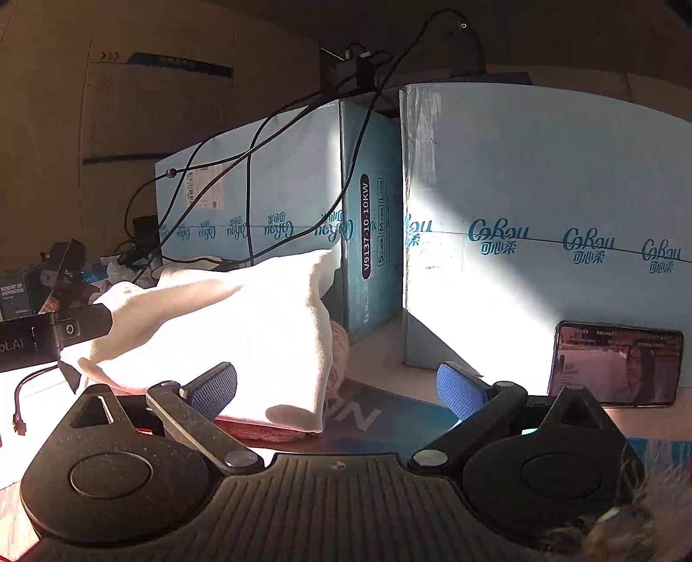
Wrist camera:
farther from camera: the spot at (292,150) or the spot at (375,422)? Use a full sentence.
Of the two, the spot at (292,150) and the spot at (375,422), the farther is the spot at (292,150).
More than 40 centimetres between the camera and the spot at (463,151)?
no
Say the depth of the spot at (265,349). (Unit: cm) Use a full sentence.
Relative to the camera, the spot at (265,349) sits at a depth of 20.5 centimetres.
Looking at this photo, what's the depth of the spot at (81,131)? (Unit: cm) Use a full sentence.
The spot at (81,131) appears at a camera distance of 128.3 centimetres.
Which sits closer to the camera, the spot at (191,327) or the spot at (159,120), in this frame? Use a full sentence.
Of the spot at (191,327) and the spot at (159,120), nearest the camera position is the spot at (191,327).
